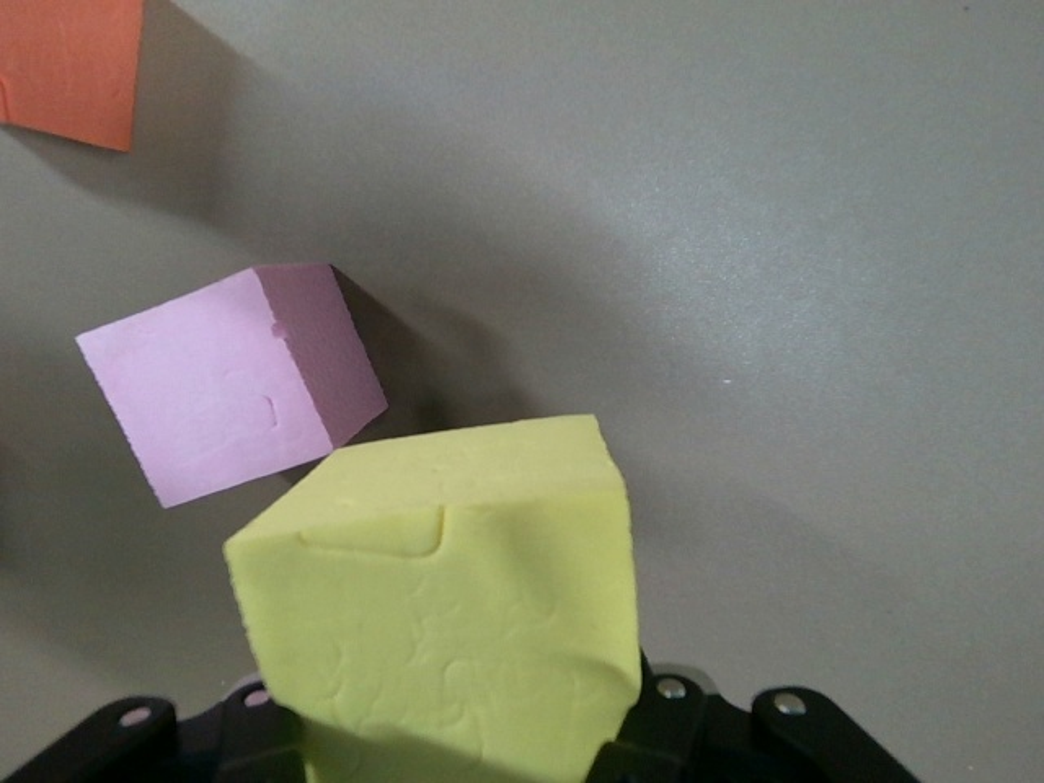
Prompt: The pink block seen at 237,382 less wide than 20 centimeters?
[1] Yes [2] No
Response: [1] Yes

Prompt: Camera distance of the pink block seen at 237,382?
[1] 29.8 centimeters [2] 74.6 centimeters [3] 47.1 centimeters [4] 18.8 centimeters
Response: [4] 18.8 centimeters

